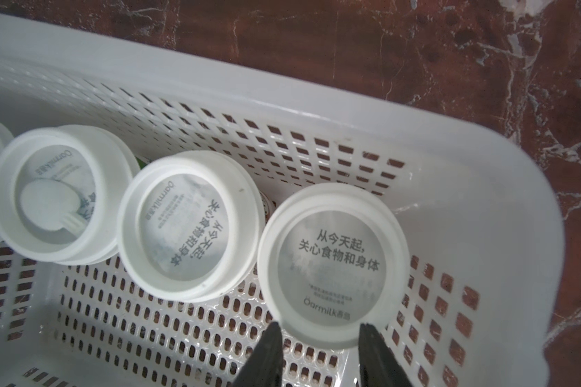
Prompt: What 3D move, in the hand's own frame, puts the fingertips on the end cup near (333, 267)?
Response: Right by 6 mm, up by 16 mm, forward by 21 mm

